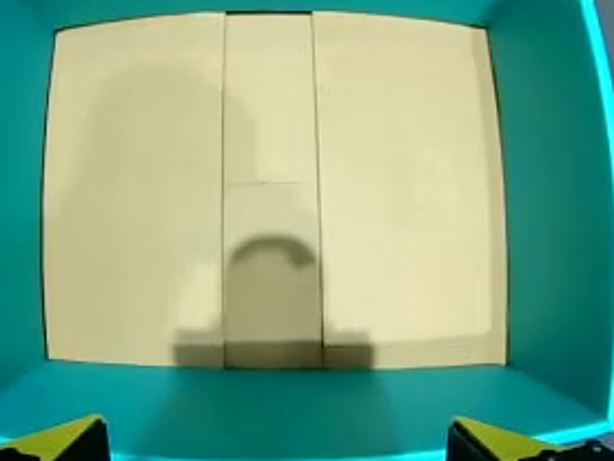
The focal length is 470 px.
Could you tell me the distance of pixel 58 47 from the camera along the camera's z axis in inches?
12.79

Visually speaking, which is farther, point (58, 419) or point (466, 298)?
point (466, 298)

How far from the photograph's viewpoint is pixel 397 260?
332mm

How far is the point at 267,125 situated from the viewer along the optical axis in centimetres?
33.1

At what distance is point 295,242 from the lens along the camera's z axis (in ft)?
1.078

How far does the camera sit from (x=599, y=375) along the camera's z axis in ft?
0.691

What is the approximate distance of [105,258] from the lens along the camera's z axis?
321 millimetres

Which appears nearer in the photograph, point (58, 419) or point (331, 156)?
point (58, 419)

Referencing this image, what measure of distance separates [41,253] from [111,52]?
166 millimetres

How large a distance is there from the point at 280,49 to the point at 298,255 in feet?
0.504

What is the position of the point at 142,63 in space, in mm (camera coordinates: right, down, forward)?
(-124, -129, 327)

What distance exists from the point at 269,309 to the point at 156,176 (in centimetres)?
12.5

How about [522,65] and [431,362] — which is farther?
[431,362]

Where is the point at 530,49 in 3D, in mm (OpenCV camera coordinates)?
(152, -125, 278)

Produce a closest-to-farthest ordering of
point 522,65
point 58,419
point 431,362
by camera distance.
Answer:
1. point 58,419
2. point 522,65
3. point 431,362

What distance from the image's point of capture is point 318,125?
0.332 m

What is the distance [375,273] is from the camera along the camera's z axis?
33.0 cm

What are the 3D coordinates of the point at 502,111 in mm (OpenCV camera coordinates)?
(151, -93, 334)

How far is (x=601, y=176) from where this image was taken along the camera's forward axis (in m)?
0.215

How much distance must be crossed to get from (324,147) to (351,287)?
101 millimetres

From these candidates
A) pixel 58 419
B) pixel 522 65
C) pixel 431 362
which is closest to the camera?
pixel 58 419

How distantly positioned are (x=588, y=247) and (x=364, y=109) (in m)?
0.183

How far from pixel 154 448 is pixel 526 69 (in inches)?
12.74
